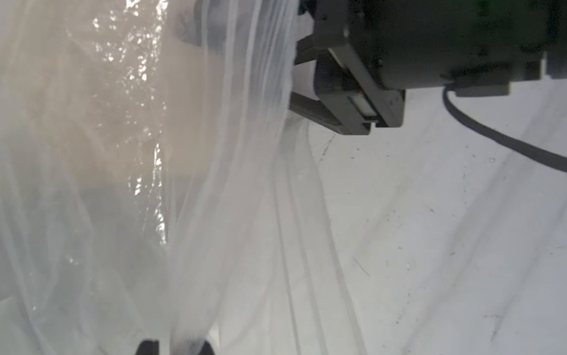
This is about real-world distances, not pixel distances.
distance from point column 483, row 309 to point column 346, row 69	18.9 centimetres.
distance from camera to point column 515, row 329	28.2 centimetres.
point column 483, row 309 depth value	28.0 centimetres.
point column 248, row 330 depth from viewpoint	23.9 centimetres.
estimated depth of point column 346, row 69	16.7 centimetres.
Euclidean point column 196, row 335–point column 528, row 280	21.6 centimetres.
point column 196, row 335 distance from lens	22.9 centimetres.
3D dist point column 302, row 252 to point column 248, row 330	5.8 centimetres.
